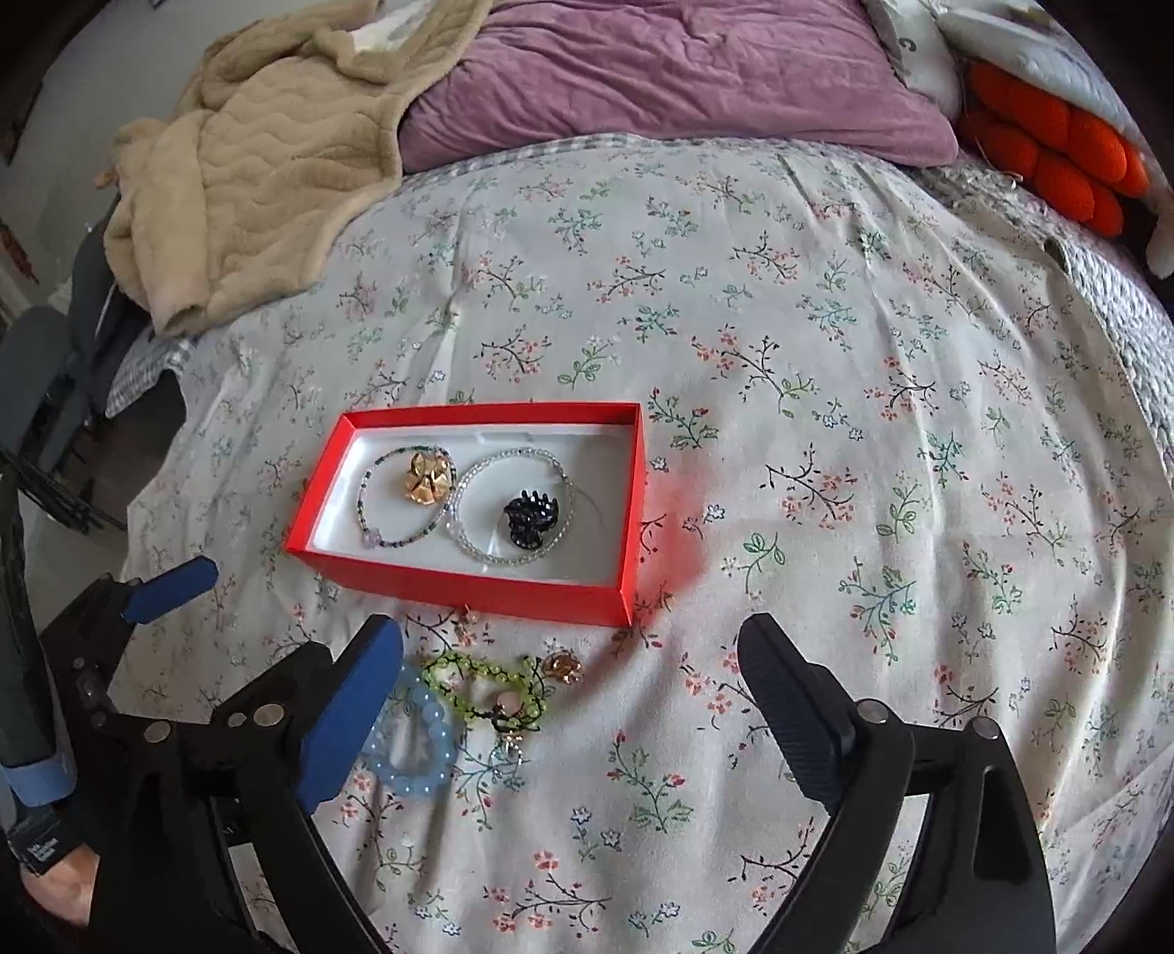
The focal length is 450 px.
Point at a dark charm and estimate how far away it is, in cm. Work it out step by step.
Pixel: (532, 514)
Edges: (512, 542), (544, 493)
Apparent size = sqrt((544 - 512)**2 + (542 - 493)**2) = 59 px
Actual size ~ 2.9 cm
Depth = focal length * actual size / apparent size = 450 * 2.9 / 59 = 22.1 cm
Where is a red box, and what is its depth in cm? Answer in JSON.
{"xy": [560, 601], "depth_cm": 20.3}
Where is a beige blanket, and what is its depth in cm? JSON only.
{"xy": [234, 216], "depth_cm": 48.2}
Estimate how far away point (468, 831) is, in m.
0.19
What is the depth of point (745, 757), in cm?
18.3
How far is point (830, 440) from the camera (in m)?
0.25
